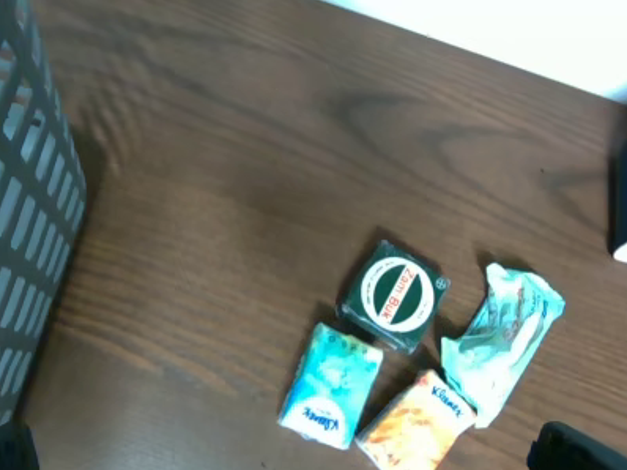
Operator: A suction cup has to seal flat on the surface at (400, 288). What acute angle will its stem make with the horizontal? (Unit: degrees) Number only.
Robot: 89
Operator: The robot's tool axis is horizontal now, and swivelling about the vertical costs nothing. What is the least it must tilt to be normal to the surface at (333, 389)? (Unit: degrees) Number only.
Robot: 89
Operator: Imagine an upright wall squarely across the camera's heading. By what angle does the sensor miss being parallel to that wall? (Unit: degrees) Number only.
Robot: 70
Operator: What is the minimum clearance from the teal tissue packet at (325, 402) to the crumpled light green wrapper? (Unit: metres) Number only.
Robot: 0.05
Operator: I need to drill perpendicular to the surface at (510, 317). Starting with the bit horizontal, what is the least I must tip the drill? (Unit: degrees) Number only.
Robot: 38
